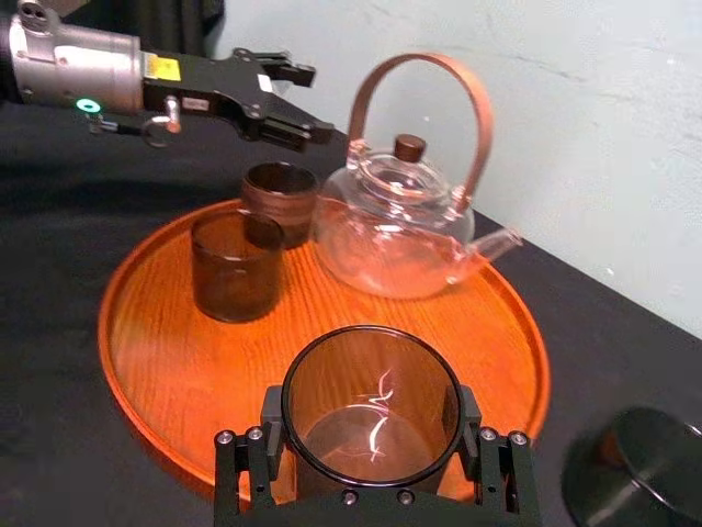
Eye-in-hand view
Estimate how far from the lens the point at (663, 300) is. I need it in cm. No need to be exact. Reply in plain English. 44 cm, roughly.
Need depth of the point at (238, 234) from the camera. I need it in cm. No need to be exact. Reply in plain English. Depth: 35 cm.
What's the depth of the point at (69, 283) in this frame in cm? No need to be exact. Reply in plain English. Around 33 cm.
